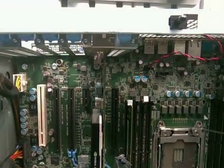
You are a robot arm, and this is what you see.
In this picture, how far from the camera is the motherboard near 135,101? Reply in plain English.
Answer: Approximately 0.283 m.
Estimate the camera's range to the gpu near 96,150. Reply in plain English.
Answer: Maybe 0.219 m.
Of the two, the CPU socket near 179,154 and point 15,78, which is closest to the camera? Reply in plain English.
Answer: Closer: point 15,78
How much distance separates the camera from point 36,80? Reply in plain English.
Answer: Point 36,80 sits about 0.285 m away.
